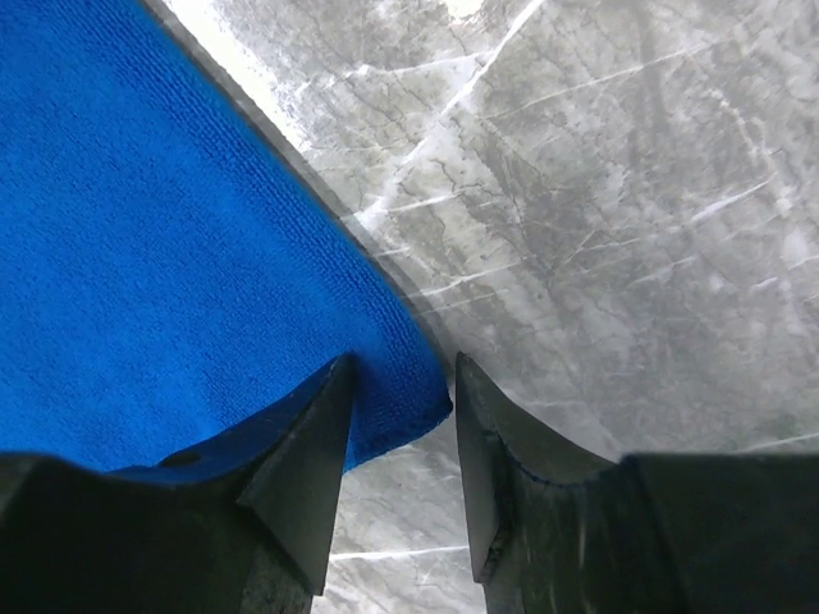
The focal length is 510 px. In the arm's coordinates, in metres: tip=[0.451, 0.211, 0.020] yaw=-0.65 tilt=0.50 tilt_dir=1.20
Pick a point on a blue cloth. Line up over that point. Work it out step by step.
Blue cloth: pixel (181, 284)
Spot straight below the gripper: (401, 366)
Error right in the image ~ -0.068 m
Error up in the image ~ 0.022 m
Image right, in the arm's axes = (cos(yaw), sin(yaw)) = (cos(-0.65), sin(-0.65)) = (0.796, -0.605)
Image up, in the arm's axes = (-sin(yaw), cos(yaw)) = (0.605, 0.796)
Move = error right * image right + error up * image up = -0.068 * (0.796, -0.605) + 0.022 * (0.605, 0.796) = (-0.041, 0.059) m
New position = tip + move = (0.451, 0.211) + (-0.041, 0.059) = (0.410, 0.270) m
Length of the move = sqrt((-0.041)**2 + 0.059**2) = 0.072 m
Lined up already (within 0.02 m)? 0.072 >= 0.02, so no
